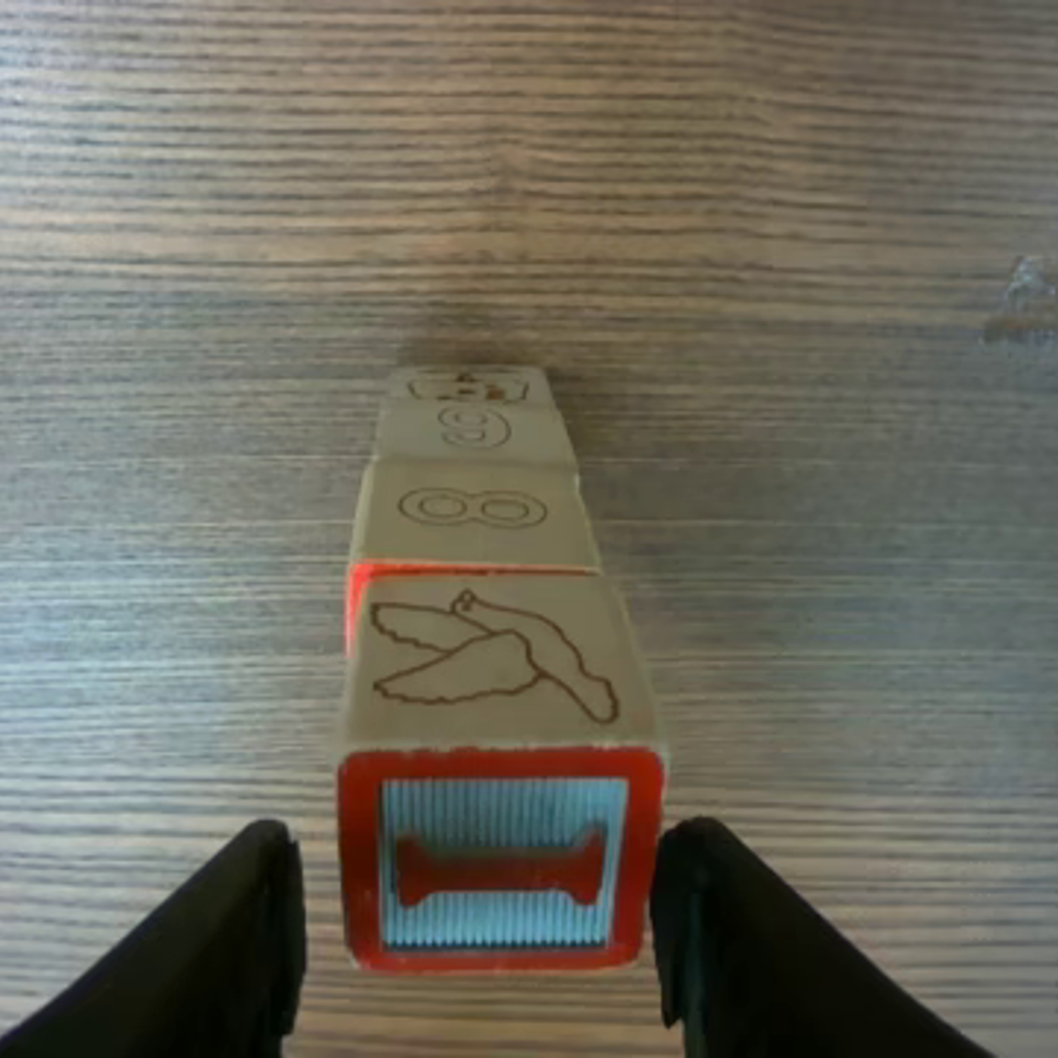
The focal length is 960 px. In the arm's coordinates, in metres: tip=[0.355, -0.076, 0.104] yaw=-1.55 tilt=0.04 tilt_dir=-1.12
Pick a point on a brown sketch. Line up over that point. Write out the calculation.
Brown sketch: at (506, 648)
Spot straight below the gripper: (483, 869)
Gap right in the picture ≈ 0.002 m
Gap up in the picture ≈ 0.020 m
Picture right, in the arm's axes = (cos(yaw), sin(yaw)) = (cos(-1.55), sin(-1.55)) = (0.021, -1.000)
Picture up, in the arm's axes = (-sin(yaw), cos(yaw)) = (1.000, 0.021)
Move = gap right * picture right + gap up * picture up = 0.002 * (0.021, -1.000) + 0.020 * (1.000, 0.021) = (0.020, -0.002) m
Goal = tip + move = (0.355, -0.076) + (0.020, -0.002) = (0.375, -0.078) m
Length of the move = sqrt(0.020^2 + (-0.002)^2) = 0.02010 m
Lined up to begin with (within 0.02 m)? 0.02010 >= 0.02, so no
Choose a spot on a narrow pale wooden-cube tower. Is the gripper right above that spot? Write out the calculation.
Narrow pale wooden-cube tower: at (501, 733)
Spot straight below the gripper: (483, 869)
Gap right in the picture ≈ 0.001 m
Gap up in the picture ≈ 0.020 m
Picture right, in the arm's axes = (cos(yaw), sin(yaw)) = (cos(-1.55), sin(-1.55)) = (0.021, -1.000)
Picture up, in the arm's axes = (-sin(yaw), cos(yaw)) = (1.000, 0.021)
Move = gap right * picture right + gap up * picture up = 0.001 * (0.021, -1.000) + 0.020 * (1.000, 0.021) = (0.020, -0.001) m
Goal = tip + move = (0.355, -0.076) + (0.020, -0.001) = (0.375, -0.077) m
Length of the move = sqrt(0.020^2 + (-0.001)^2) = 0.02002 m
Lined up (within 0.02 m)? 0.02002 >= 0.02, so no
